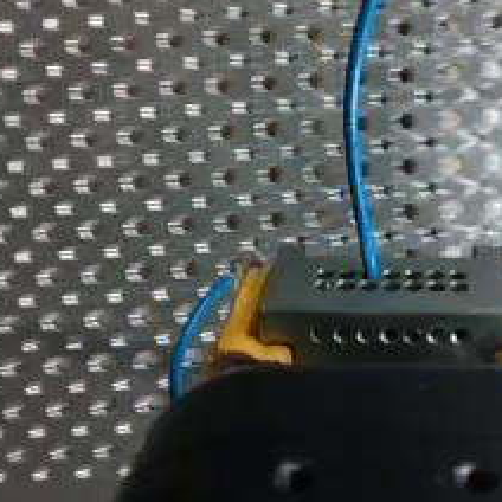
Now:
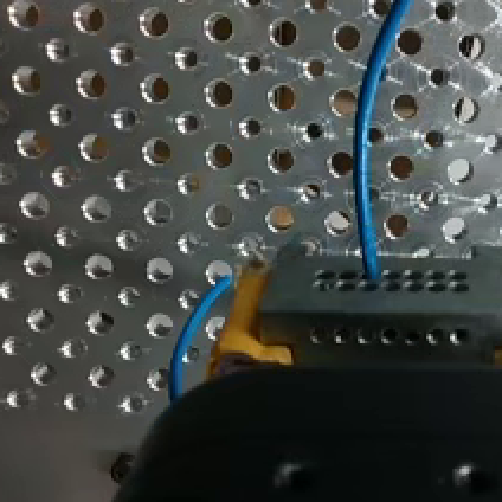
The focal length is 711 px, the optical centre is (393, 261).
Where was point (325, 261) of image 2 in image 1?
on the gripper
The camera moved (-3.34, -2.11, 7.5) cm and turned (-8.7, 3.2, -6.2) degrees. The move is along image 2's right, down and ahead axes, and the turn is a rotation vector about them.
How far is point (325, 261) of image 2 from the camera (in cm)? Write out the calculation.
Same point in image 1: it moves with the camera, so can't triangulate
Estimated depth ≈ 13.0 cm
